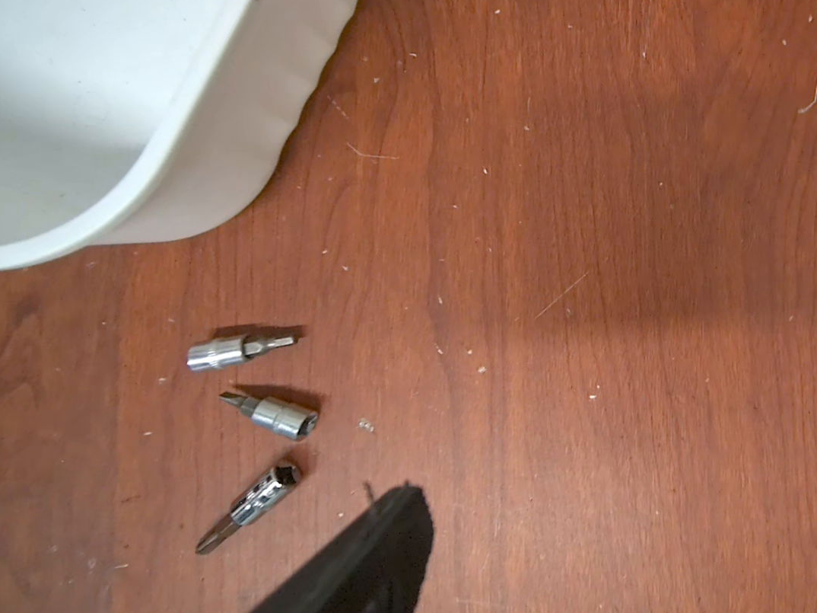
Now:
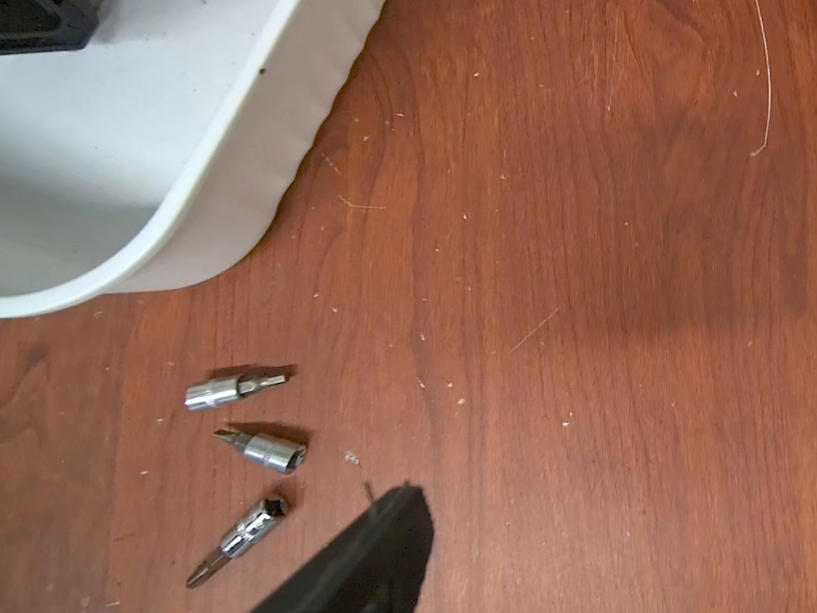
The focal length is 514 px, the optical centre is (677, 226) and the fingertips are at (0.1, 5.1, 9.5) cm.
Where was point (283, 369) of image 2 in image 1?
[291, 330]
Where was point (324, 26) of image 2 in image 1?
out of view
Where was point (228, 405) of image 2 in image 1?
[233, 366]
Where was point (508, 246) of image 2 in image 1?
[532, 204]
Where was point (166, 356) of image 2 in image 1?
[165, 312]
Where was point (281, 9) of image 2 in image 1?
out of view
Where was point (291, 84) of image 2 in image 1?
[291, 14]
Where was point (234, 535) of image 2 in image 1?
[243, 502]
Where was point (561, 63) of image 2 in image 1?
[591, 1]
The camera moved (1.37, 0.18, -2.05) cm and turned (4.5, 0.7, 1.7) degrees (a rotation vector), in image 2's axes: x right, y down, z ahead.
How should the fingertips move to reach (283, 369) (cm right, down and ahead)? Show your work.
Same point in image 1: (291, 330)
Lens distortion: small, but non-square pixels can throw off triangulation
Depth ≈ 21.0 cm
Right of the camera ≈ -16.1 cm
Down from the camera ≈ 5.5 cm
From the fingertips = (right, down, depth) - fingertips = (-16.1, 5.5, 21.0) - (0.1, 5.1, 9.5) = (-16.2, 0.4, 11.5) cm
Between the fingers? no
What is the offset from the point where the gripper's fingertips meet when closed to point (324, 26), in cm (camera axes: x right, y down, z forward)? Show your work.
Same point in image 1: out of view, so can't triangulate
Depth ≈ 19.0 cm
Right of the camera ≈ -13.1 cm
Down from the camera ≈ -6.9 cm
From the fingertips = (right, down, depth) - fingertips = (-13.1, -6.9, 19.0) - (0.1, 5.1, 9.5) = (-13.2, -12.0, 9.5) cm
Between the fingers? no
